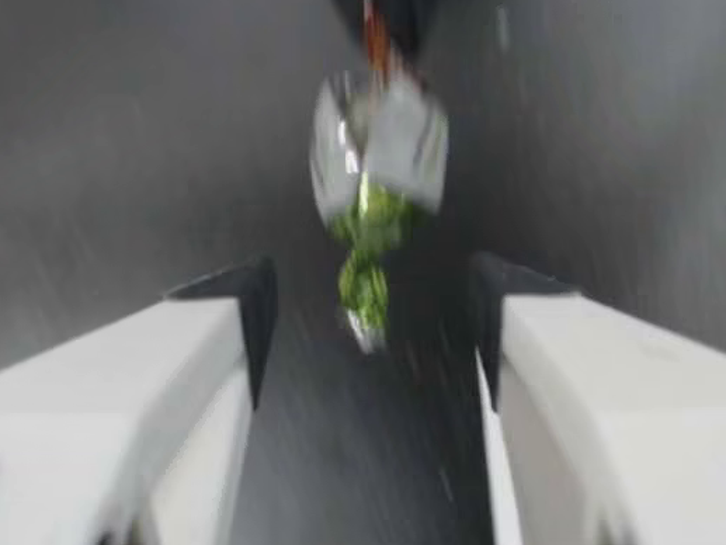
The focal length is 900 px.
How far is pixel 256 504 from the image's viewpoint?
338 mm

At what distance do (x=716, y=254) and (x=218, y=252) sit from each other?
21.2 cm

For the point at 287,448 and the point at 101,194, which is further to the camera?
the point at 101,194

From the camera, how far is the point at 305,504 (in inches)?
13.19

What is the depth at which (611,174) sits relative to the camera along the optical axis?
391mm

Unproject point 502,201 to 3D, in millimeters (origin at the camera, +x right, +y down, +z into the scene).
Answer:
(61, -31, 392)

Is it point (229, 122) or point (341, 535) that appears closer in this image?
point (341, 535)

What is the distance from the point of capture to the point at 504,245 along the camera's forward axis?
0.38 meters

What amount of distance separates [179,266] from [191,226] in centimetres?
2.1

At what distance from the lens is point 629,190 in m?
0.39

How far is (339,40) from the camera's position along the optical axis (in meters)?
0.46

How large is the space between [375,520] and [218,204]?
0.17m

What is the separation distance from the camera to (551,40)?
1.427 ft

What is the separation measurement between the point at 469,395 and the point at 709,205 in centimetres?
13.2

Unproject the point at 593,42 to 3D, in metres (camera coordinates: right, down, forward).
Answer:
(0.110, -0.110, 0.430)

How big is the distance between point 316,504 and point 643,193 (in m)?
0.19

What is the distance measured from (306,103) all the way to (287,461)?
0.18m

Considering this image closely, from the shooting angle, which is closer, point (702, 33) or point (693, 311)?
point (693, 311)

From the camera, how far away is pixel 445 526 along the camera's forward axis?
12.73 inches

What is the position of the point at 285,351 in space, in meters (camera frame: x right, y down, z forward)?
(-0.032, 0.033, 0.371)

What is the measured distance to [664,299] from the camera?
1.173ft
